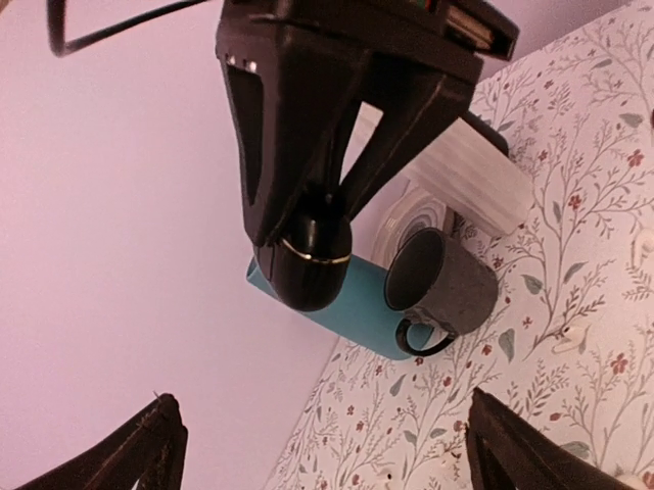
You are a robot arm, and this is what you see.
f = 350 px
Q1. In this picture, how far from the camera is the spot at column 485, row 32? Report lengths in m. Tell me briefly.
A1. From the viewpoint of this photo, the spot at column 485, row 32 is 0.087 m away.

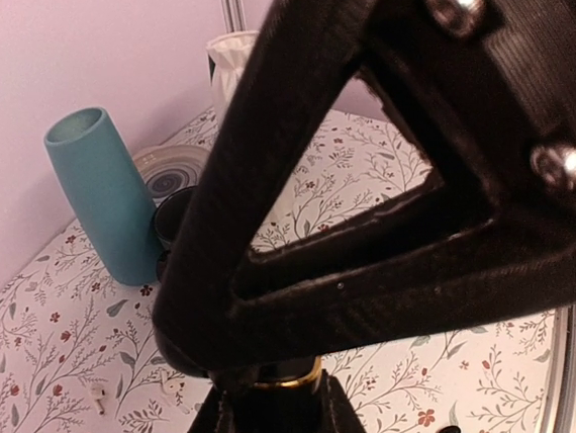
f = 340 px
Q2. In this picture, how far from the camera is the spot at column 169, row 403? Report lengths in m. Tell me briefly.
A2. From the viewpoint of this photo, the spot at column 169, row 403 is 0.301 m away.

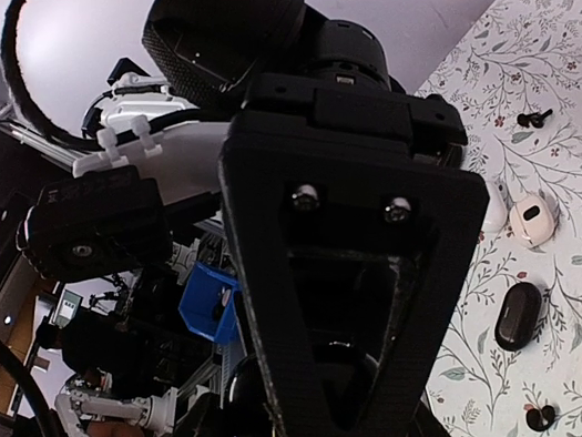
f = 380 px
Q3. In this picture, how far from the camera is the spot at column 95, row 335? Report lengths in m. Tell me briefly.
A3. From the viewpoint of this photo, the spot at column 95, row 335 is 2.594 m away.

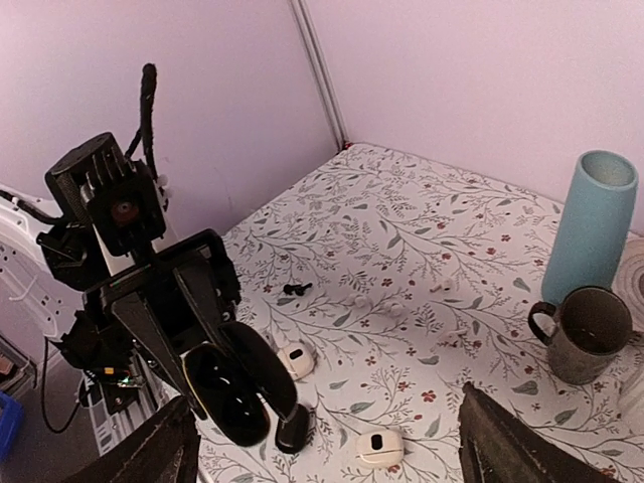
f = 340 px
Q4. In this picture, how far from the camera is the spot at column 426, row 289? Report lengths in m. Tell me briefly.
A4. From the viewpoint of this photo, the spot at column 426, row 289 is 0.491 m away.

